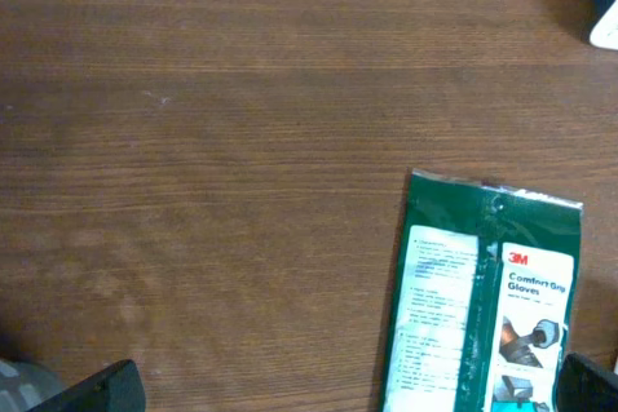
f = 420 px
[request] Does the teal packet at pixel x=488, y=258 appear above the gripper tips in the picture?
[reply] Yes.
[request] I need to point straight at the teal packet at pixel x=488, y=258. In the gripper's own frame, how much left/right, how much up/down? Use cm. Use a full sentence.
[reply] The alignment correction needed for the teal packet at pixel x=488, y=258 in the gripper's frame is 10.1 centimetres right and 8.3 centimetres down.
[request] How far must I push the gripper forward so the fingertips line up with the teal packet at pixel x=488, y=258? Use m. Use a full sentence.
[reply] Measured along the approach axis, the fingertips are short of the teal packet at pixel x=488, y=258 by 0.203 metres.
